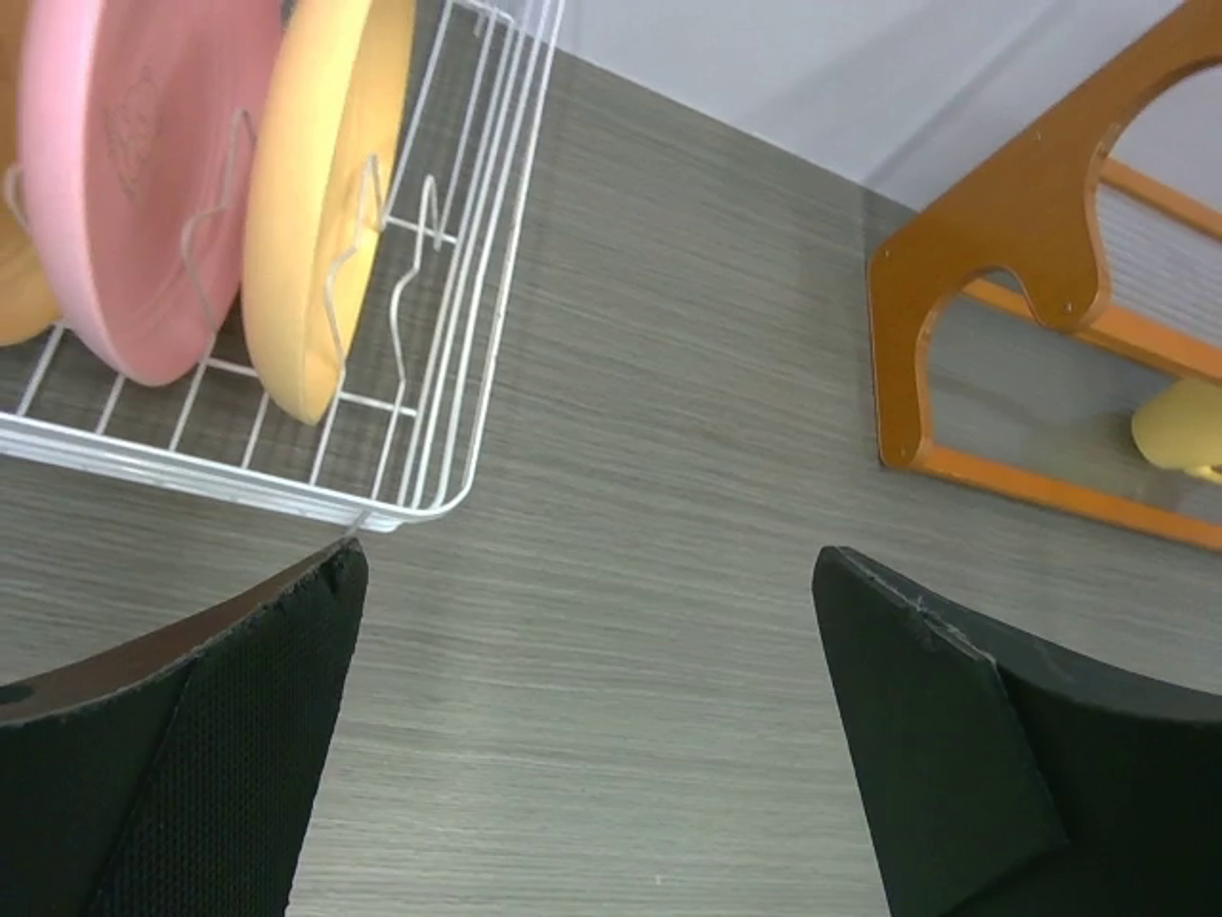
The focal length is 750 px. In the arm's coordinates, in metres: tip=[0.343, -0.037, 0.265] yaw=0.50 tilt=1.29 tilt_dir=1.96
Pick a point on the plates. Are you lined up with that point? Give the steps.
Plates: at (142, 172)
Spot straight below the gripper: (399, 682)
Error right in the image ~ -0.132 m
Error up in the image ~ 0.173 m
Image right, in the arm's axes = (cos(yaw), sin(yaw)) = (cos(0.50), sin(0.50)) = (0.878, 0.479)
Image up, in the arm's axes = (-sin(yaw), cos(yaw)) = (-0.479, 0.878)
Move = error right * image right + error up * image up = -0.132 * (0.878, 0.479) + 0.173 * (-0.479, 0.878) = (-0.199, 0.089) m
New position = tip + move = (0.343, -0.037) + (-0.199, 0.089) = (0.144, 0.052) m
Distance to move = sqrt((-0.199)**2 + 0.089**2) = 0.218 m
Lined up (within 0.02 m)? 0.218 >= 0.02, so no
